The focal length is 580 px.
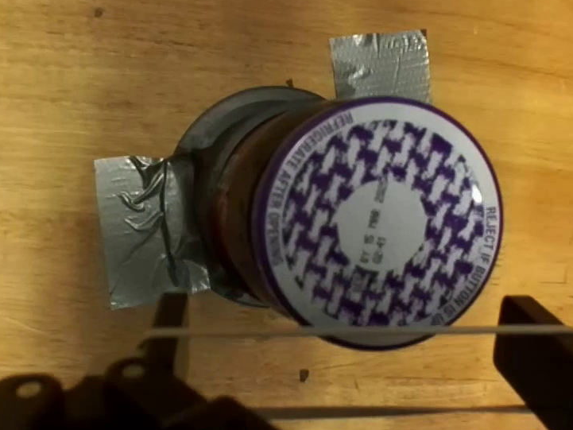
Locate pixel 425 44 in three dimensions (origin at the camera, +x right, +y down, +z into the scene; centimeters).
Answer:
(6.6, -8.2, 29.1)

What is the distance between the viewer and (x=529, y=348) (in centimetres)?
14.7

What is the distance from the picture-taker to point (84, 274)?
0.262 metres

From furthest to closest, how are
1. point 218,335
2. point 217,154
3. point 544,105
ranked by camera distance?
point 544,105 > point 218,335 > point 217,154

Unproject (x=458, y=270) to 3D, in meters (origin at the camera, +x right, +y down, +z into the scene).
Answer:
(0.045, 0.015, 0.158)

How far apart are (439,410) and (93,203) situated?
20.5 centimetres

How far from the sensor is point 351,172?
0.149 m

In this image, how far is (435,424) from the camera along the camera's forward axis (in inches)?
12.15

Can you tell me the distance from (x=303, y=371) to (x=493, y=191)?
163mm

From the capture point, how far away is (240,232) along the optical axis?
17.3cm

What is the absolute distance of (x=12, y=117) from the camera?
0.819 feet

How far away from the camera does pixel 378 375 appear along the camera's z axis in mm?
299

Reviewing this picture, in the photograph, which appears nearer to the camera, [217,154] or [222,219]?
[222,219]

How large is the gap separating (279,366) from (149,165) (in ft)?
0.383

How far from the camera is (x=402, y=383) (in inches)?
11.92

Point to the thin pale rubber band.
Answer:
(462, 330)

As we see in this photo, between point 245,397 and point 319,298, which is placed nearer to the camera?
point 319,298

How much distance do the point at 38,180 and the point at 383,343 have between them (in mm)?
176
